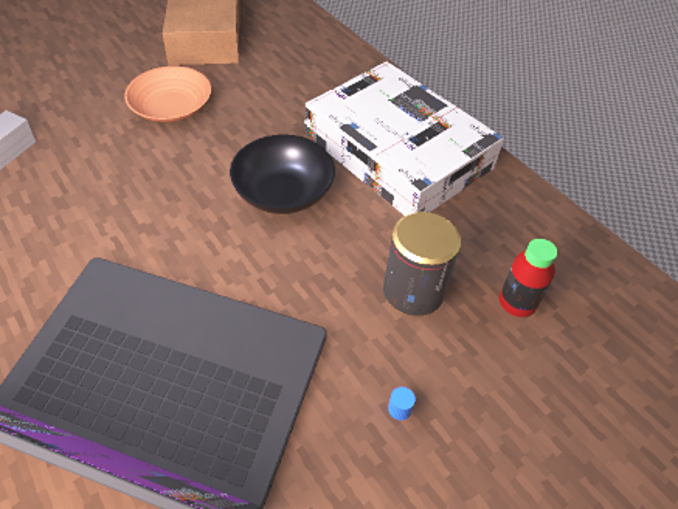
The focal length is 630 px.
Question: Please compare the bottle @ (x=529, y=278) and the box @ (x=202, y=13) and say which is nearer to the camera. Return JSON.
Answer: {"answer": "bottle"}

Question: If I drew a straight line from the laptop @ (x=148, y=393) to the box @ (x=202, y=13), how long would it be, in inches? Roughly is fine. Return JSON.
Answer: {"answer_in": 26}

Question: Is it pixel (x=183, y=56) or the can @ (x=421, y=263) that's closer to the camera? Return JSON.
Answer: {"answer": "can @ (x=421, y=263)"}

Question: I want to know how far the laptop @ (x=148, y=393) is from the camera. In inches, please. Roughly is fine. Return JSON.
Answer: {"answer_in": 26}

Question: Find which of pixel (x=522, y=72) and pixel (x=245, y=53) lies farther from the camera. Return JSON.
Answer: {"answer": "pixel (x=522, y=72)"}

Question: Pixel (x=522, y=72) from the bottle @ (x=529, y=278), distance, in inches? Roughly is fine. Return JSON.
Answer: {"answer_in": 65}

